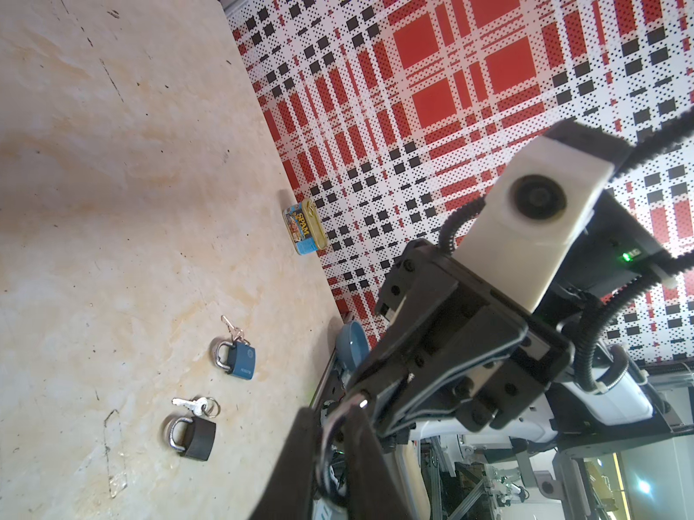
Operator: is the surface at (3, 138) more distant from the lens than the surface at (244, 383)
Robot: No
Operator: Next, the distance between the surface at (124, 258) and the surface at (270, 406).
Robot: That's roughly 254 mm.
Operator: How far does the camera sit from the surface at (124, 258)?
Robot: Approximately 263 mm.
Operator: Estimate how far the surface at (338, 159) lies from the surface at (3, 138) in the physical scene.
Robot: They're about 547 mm apart.
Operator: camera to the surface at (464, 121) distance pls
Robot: Maybe 606 mm.
